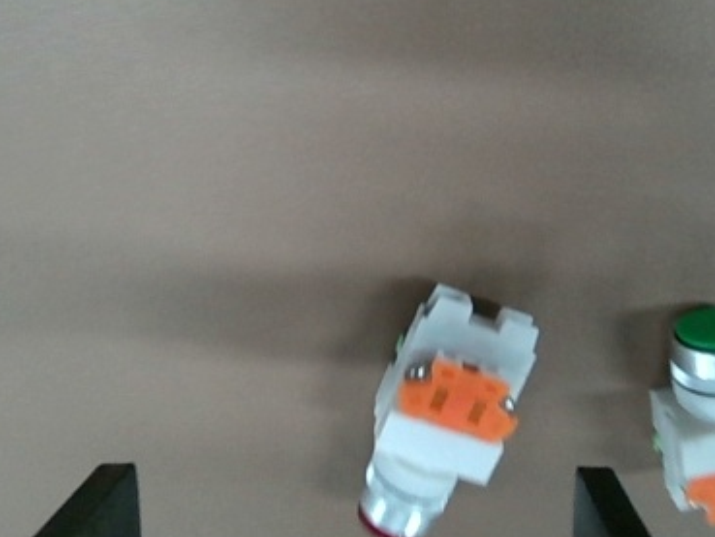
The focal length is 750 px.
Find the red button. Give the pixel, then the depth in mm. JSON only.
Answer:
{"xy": [446, 421], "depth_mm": 223}

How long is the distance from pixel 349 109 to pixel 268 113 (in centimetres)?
2.4

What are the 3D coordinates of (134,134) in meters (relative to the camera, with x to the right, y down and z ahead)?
(-0.065, -0.039, 0.222)

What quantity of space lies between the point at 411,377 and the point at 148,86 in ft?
0.374

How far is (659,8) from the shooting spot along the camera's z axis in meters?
0.203

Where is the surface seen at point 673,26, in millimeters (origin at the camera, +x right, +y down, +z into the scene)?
(90, -69, 204)

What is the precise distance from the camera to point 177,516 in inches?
10.83

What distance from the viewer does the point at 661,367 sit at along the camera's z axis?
0.809 ft

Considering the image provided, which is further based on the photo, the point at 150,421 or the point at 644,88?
the point at 150,421

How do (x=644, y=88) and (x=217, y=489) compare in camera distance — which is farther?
(x=217, y=489)

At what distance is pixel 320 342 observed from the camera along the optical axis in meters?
0.247

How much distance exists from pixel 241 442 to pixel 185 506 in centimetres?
3.4

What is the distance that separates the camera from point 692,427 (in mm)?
227

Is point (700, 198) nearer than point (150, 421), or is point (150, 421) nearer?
point (700, 198)

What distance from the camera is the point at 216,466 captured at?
0.875ft

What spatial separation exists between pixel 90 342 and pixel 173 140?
0.243 ft

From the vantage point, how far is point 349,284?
0.784 feet

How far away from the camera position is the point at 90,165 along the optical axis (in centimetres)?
22.7
